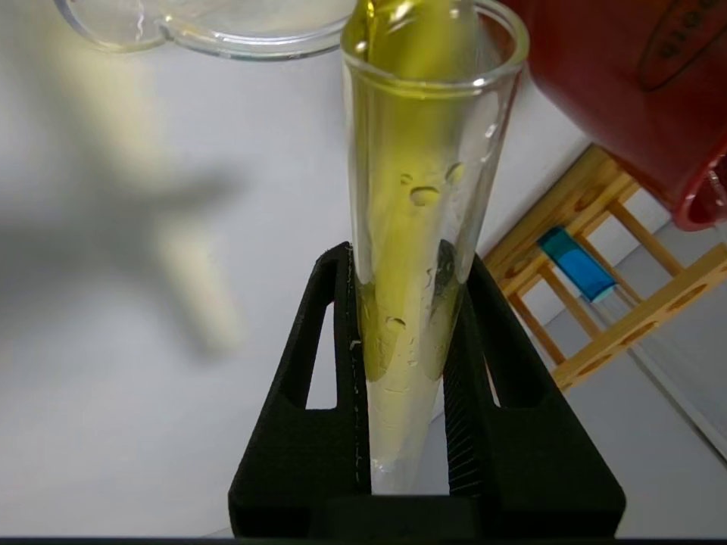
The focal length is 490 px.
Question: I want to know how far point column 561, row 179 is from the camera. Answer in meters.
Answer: about 0.273 meters

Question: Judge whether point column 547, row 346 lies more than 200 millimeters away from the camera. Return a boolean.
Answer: true

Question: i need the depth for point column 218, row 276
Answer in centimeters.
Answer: about 20.6 centimeters

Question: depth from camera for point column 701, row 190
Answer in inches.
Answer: about 5.3 inches

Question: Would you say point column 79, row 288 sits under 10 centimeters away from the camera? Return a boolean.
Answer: false

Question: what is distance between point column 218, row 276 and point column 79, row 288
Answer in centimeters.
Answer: about 5.2 centimeters

